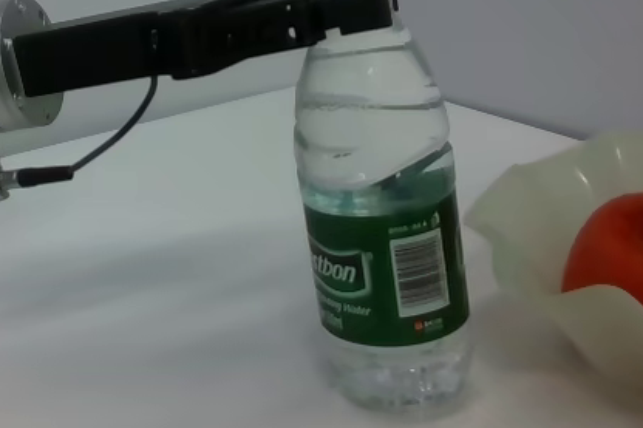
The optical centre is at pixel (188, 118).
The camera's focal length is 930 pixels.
**Question:** What are the coordinates, in millimeters, of the bottle in a camera-centered frame with axes x right, y down, z forward?
**Answer:** (67, 2, 341)

